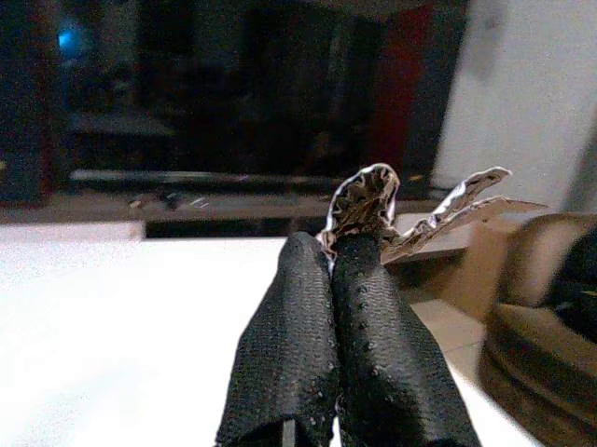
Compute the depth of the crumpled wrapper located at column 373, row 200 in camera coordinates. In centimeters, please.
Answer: Roughly 9.6 centimeters.
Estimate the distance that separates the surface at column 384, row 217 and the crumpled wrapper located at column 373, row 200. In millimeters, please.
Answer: ~6 millimeters
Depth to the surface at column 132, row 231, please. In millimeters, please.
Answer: The surface at column 132, row 231 sits about 1045 millimeters away.
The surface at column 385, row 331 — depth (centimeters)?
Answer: Close to 6.2 centimeters.
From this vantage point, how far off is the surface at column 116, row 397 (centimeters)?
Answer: 30.6 centimeters from the camera.
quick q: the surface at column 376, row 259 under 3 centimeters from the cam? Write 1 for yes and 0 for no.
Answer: 0
